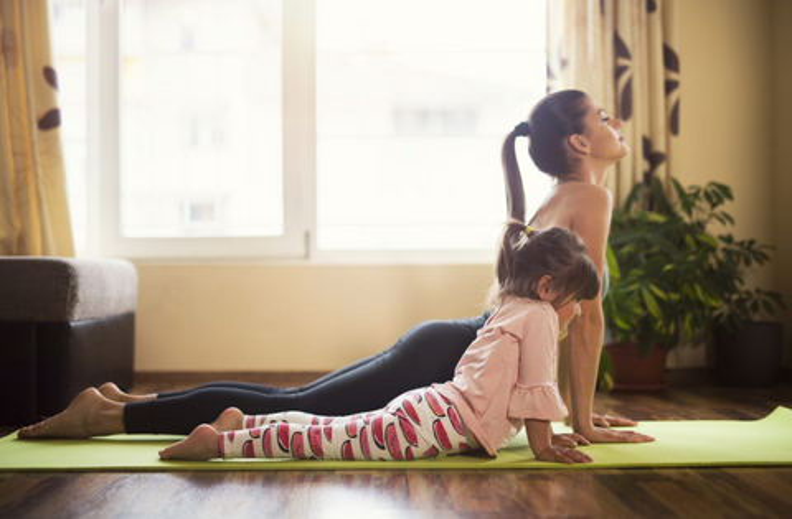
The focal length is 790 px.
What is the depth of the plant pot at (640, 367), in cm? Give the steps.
Opposite edges: (605, 349), (667, 350)
Physical size ≈ 26.2 cm
Size in pixels = √((667 - 605)² + (350 - 349)²) = 62 px
Distance = focal length × physical size / size in pixels = 790 × 26.2 / 62 = 333.8 cm
